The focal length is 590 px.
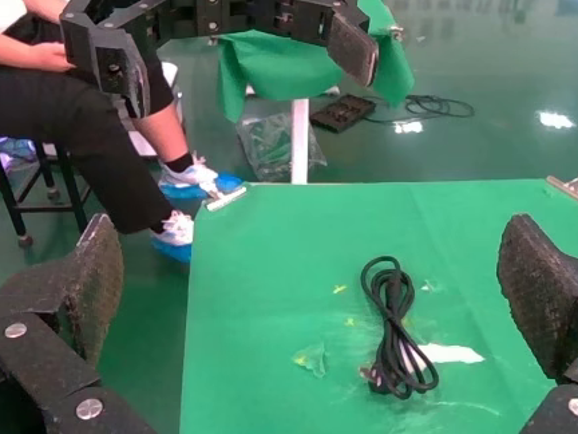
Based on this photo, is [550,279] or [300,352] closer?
[550,279]

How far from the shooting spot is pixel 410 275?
0.800 metres

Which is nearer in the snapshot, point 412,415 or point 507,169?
point 412,415

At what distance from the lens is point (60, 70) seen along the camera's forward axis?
3.867 feet

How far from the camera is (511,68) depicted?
3007 millimetres

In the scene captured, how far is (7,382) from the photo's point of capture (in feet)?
0.313

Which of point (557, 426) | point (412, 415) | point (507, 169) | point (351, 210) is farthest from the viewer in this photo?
point (507, 169)

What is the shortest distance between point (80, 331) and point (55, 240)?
1.944m

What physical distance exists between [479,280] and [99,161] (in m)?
0.866

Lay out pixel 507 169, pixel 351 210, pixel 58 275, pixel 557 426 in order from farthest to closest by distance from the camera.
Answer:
pixel 507 169 > pixel 351 210 > pixel 58 275 > pixel 557 426

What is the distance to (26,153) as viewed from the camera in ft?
7.182

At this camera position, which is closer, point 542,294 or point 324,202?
point 542,294

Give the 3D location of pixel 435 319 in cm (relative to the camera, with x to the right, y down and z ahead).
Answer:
(18.1, 12.6, 73.4)

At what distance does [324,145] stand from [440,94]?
28.63 inches

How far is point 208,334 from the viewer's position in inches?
27.76

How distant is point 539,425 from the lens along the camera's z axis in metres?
0.079

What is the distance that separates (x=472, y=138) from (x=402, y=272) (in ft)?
6.112

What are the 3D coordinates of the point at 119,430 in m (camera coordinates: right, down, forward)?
(-0.023, 0.028, 0.078)

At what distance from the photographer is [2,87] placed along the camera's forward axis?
1.155 m

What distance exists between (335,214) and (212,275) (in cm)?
22.8

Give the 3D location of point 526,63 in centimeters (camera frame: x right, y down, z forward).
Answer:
(124.4, -80.5, 306.1)

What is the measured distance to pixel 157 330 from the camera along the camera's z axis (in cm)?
153.3

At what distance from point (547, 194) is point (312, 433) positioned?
61.7cm
